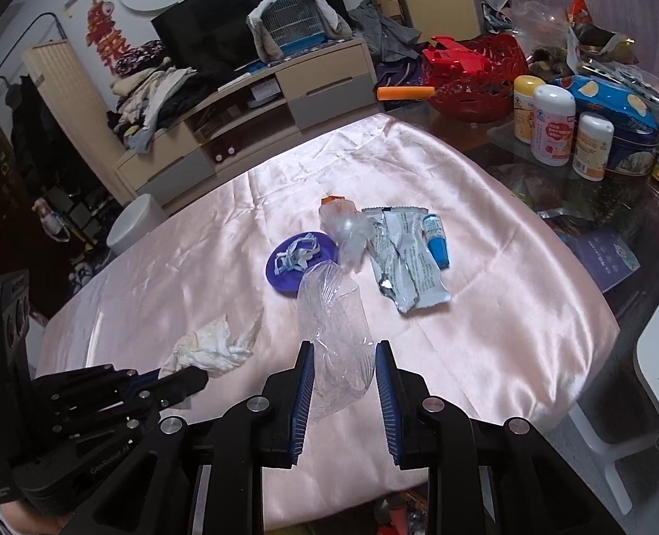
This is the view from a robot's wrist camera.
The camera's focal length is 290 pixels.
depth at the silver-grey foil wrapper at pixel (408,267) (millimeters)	239
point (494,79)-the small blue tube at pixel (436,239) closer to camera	small blue tube at pixel (436,239)
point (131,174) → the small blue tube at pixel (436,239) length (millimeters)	1638
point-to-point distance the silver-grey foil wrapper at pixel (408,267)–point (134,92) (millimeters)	1857
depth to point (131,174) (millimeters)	1258
